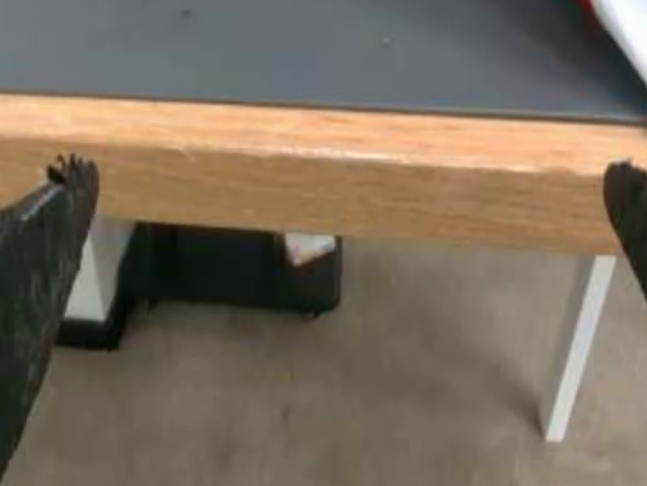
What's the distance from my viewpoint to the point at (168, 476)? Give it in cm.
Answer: Estimated at 109.9 cm.
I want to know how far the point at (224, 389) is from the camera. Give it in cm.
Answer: 119.8 cm.
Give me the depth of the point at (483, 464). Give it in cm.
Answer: About 110.5 cm from the camera.
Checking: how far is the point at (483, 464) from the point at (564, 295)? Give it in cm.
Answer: Just about 41.3 cm.
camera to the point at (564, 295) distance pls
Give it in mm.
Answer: 1367 mm from the camera.
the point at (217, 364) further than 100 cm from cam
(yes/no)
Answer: Yes.
